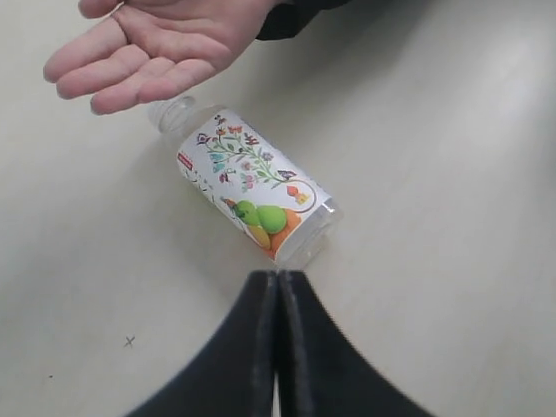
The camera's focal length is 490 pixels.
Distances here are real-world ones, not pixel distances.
direct distance the point at (x=285, y=268)–the point at (x=179, y=354) - 10 cm
the point at (x=285, y=268) vs the point at (x=173, y=82) depth delta - 12 cm
the point at (x=372, y=137) farther than the point at (x=468, y=390) by - 7 cm
